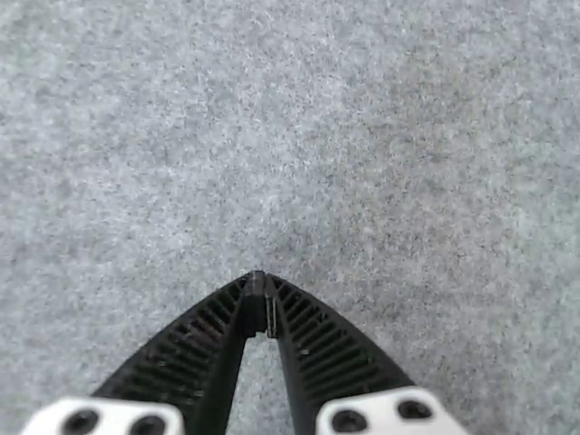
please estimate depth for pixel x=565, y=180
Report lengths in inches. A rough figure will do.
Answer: 7 inches.
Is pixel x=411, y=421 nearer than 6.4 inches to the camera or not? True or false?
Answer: True.
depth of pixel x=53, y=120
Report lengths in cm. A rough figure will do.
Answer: 15 centimetres.
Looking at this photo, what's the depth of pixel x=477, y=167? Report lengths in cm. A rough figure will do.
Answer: 17 centimetres.
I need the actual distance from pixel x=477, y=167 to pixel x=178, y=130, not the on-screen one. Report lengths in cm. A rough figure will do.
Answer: 12 centimetres.
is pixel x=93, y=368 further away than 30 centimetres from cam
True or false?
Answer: False.
